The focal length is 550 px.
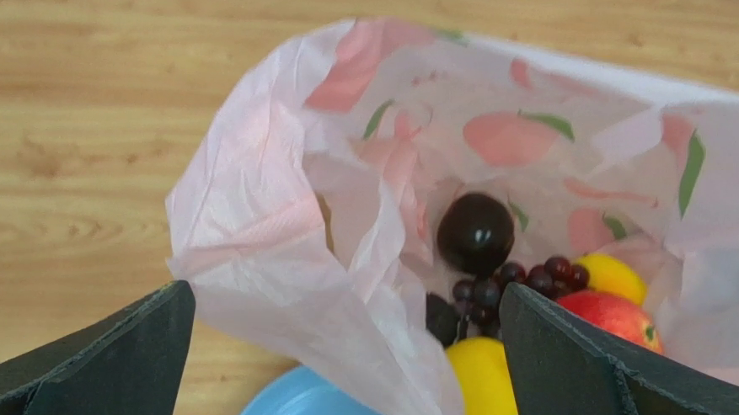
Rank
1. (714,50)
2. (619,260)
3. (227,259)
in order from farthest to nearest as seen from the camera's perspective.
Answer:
(714,50), (619,260), (227,259)

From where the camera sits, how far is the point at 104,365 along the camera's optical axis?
94mm

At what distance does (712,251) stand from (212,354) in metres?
0.35

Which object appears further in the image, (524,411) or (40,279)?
(40,279)

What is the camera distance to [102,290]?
0.41 metres

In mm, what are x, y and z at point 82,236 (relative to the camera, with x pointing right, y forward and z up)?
(-231, 428, -24)

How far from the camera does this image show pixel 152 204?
451 mm

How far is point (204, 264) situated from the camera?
0.19 metres

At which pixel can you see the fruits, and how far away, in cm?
(487,287), 43.7 cm

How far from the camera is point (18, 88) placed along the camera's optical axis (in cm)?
47.4

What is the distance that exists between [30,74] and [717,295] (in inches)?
22.27

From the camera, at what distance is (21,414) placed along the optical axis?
0.228ft

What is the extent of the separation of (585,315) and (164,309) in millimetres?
296

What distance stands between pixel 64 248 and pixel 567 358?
42.2 centimetres

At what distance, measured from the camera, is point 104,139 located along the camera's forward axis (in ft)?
1.53

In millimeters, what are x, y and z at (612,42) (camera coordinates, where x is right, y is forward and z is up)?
(273, 631, 186)

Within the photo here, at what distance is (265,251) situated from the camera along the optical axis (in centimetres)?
19.4

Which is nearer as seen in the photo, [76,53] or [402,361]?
[402,361]
